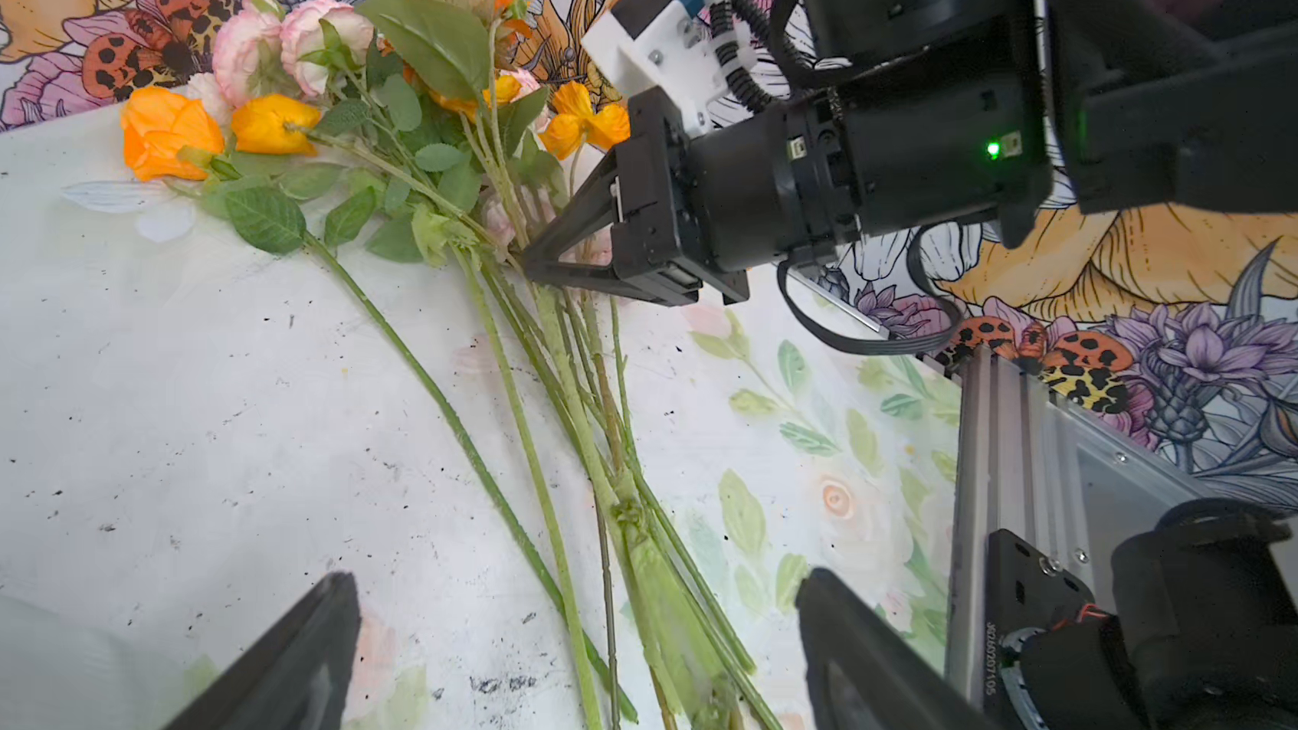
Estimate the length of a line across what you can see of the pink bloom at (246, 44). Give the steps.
Real size ≈ 6.6 cm
Edge pixels: (224, 94), (260, 13)
Apparent size = √((260 - 224)² + (94 - 13)²) = 89 px
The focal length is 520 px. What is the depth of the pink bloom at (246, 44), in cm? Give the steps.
Depth = focal length · real size / apparent size = 520 · 6.6 / 89 = 38.6 cm
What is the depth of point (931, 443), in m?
0.423
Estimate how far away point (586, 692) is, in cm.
25.2
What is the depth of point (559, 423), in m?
0.344
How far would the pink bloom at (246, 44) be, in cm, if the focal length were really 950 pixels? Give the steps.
Depth = focal length · real size / apparent size = 950 · 6.6 / 89 = 70.4 cm
